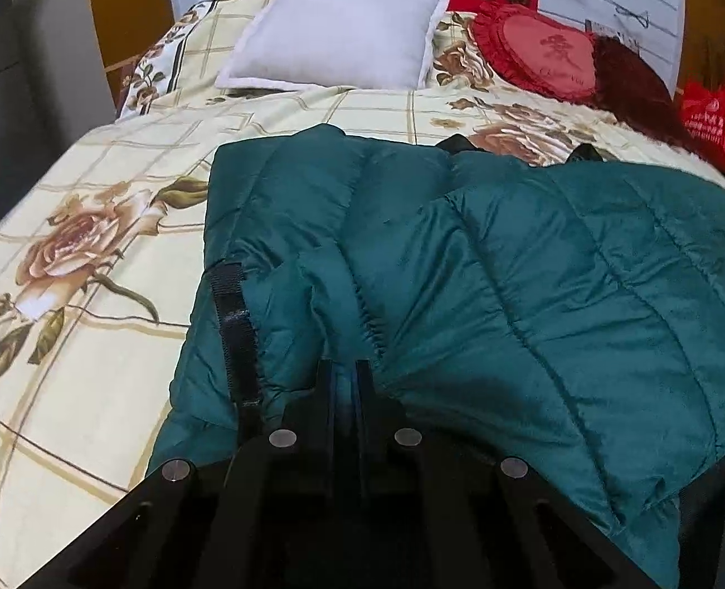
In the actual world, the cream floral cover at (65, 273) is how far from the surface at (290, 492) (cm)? 28.0
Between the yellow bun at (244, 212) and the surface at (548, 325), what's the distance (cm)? no yellow bun visible
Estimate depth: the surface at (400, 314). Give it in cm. 12.6
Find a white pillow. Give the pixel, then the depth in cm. (338, 30), 50.1 cm
